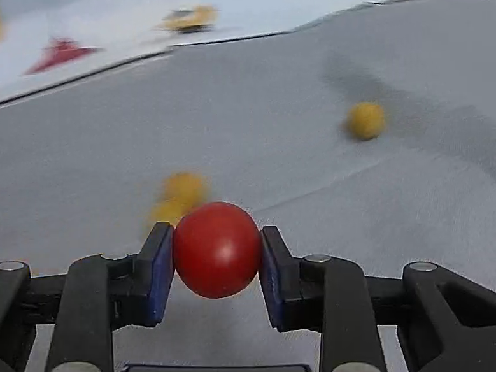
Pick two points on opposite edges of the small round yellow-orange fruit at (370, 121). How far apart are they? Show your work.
Physical span ≈ 2.9 cm
Opposite edges: (346, 121), (385, 121)
Span in the image = 385 - 346 = 39 px
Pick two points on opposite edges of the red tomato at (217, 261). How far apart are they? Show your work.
Physical span ≈ 2.9 cm
Opposite edges: (217, 202), (217, 297)
Span in the image = 297 - 202 = 95 px
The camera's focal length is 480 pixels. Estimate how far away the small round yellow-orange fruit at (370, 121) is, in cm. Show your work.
Depth = focal length · physical span / span in the image = 480 · 2.9 / 39 = 35.7 cm
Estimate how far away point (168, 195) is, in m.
0.306
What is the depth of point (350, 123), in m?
0.343
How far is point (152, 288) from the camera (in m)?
0.098
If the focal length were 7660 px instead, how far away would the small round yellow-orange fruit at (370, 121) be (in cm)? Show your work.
Depth = focal length · physical span / span in the image = 7660 · 2.9 / 39 = 569.6 cm
